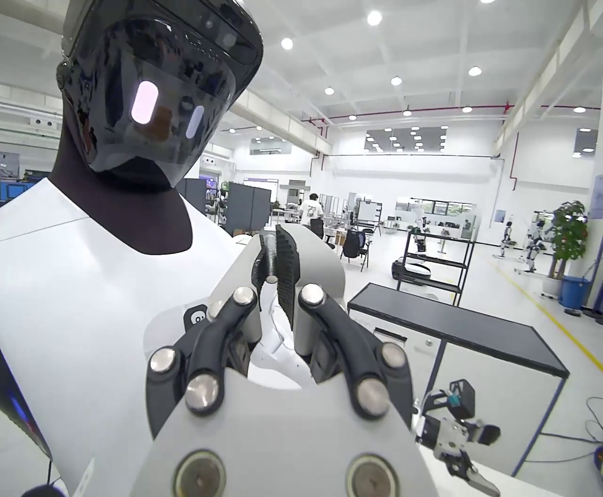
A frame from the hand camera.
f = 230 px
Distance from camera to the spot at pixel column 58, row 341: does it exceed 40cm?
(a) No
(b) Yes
(a)
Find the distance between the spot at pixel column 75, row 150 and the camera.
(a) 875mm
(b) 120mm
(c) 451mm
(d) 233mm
(d)
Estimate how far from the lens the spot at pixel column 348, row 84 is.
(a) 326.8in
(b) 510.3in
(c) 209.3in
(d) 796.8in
(c)
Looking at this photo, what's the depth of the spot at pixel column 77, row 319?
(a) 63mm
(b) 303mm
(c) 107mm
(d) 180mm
(d)
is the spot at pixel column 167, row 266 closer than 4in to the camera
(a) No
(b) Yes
(a)
